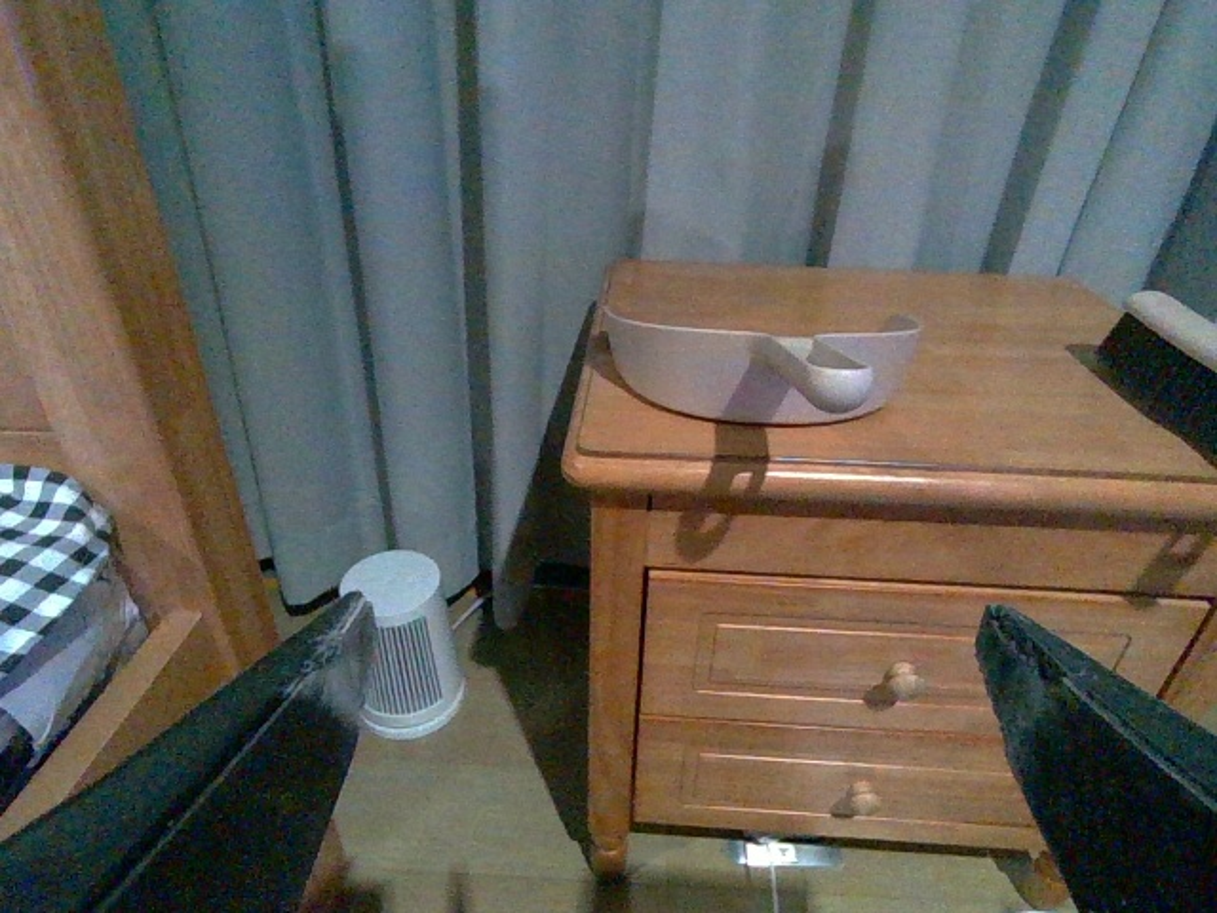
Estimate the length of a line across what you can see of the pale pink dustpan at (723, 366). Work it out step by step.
Physical size ≈ 18.8 cm
Edge pixels: (617, 364), (904, 371)
Size in the image = √((904 − 617)² + (371 − 364)²) = 287 px
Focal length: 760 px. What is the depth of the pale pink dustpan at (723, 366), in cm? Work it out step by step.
Depth = focal length × physical size / size in the image = 760 × 18.8 / 287 = 49.8 cm
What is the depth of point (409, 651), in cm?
80.0
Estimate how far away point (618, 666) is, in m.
0.555
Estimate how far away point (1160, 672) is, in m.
0.530
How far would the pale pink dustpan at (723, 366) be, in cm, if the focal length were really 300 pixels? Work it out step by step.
Depth = focal length × physical size / size in the image = 300 × 18.8 / 287 = 19.7 cm
